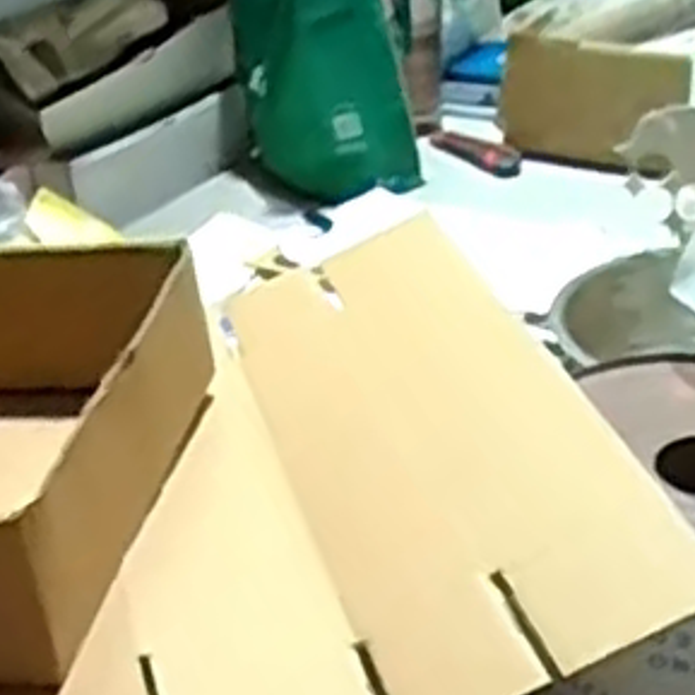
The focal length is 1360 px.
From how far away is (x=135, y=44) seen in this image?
1435 millimetres

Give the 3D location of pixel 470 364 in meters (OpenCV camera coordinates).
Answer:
(0.074, 0.011, 0.831)

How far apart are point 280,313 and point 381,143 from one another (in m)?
0.48

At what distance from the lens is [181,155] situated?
1493mm

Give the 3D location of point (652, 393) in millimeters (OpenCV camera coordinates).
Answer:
(196, 30, 880)

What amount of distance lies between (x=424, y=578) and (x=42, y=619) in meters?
0.21

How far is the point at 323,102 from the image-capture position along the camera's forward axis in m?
1.45

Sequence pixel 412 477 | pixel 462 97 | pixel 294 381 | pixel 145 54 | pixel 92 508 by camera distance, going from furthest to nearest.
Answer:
pixel 462 97
pixel 145 54
pixel 294 381
pixel 412 477
pixel 92 508

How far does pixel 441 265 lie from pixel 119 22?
640 millimetres

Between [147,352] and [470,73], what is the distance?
1.10m

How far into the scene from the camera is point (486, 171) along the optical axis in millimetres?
1535

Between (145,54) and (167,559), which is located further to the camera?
(145,54)

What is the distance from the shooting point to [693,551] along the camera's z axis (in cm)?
64.5

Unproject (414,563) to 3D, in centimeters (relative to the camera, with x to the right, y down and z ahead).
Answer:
(3.7, 12.0, 75.2)

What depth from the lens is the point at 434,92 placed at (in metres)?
1.69

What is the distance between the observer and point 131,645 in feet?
2.19

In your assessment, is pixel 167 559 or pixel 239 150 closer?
pixel 167 559

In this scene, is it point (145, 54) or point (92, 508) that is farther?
point (145, 54)

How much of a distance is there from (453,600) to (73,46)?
88.6 cm

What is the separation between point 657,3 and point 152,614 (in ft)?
3.48

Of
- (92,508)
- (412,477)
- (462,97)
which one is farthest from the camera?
(462,97)

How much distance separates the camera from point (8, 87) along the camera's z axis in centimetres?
133.2

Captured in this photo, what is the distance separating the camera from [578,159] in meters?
1.55
